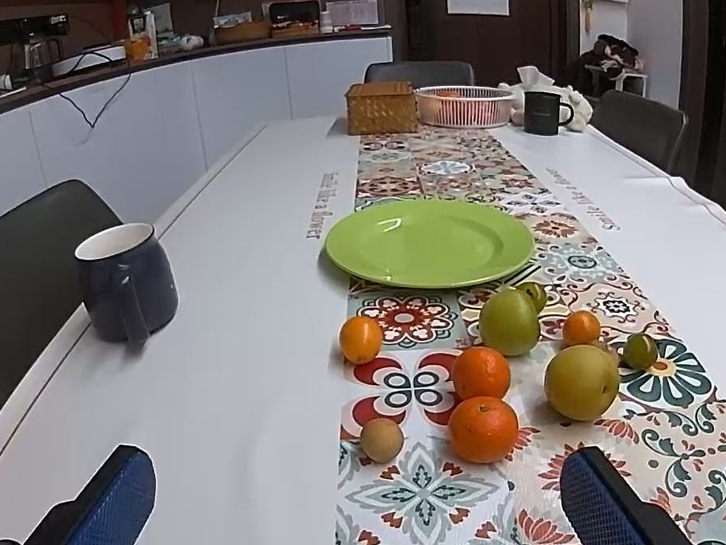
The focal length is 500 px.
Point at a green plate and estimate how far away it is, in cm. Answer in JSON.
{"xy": [418, 244], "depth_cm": 53.6}
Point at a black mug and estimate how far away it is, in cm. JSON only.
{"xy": [124, 269], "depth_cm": 38.4}
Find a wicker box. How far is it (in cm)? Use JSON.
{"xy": [378, 106], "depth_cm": 104.0}
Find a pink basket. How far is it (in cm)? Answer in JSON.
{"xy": [441, 106], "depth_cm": 109.3}
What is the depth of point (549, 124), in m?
1.014
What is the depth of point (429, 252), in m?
0.517
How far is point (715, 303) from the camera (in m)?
0.407
